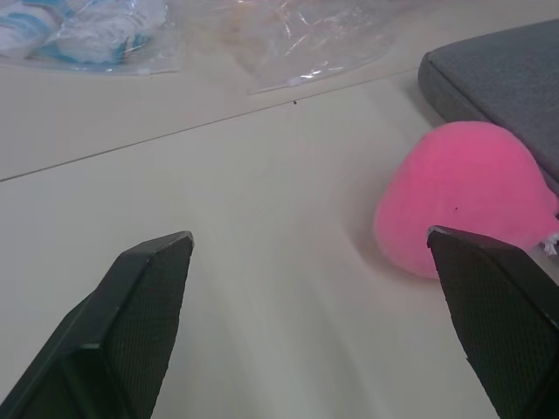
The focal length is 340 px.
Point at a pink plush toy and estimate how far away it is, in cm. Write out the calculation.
Pixel: (470, 178)
Opposite edges: (376, 213), (543, 180)
Span in the image = sqrt((543 - 376)^2 + (213 - 180)^2) = 170 px
True span ≈ 8.7 cm
Distance = focal length * true span / span in the image = 340 * 8.7 / 170 = 17.4 cm
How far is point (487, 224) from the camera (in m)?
0.171
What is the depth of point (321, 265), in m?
0.199
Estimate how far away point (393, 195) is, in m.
0.188
